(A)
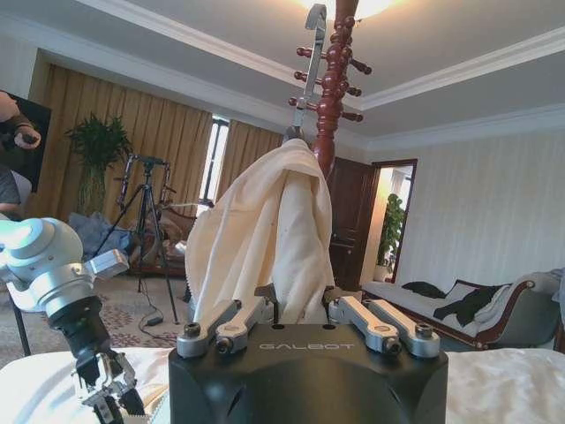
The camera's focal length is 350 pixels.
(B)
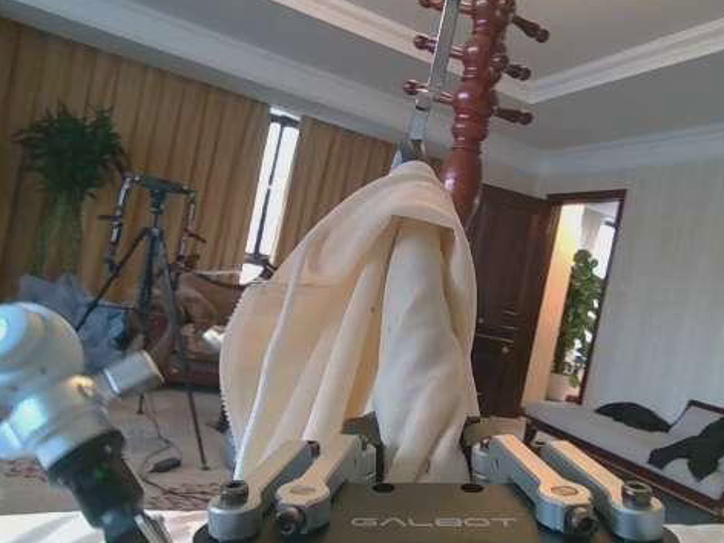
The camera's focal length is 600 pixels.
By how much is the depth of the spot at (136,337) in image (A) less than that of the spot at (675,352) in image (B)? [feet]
5.6 ft

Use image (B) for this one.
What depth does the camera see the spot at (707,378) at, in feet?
around 12.4 ft

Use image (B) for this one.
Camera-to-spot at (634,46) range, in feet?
around 11.4 ft

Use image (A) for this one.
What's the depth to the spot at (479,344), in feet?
around 9.3 ft

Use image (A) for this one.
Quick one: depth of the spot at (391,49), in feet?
around 10.2 ft

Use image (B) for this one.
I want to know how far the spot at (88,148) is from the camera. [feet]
around 13.9 ft

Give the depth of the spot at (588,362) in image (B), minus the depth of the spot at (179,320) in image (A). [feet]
6.2 ft

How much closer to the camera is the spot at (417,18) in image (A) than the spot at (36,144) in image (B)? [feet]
5.1 ft

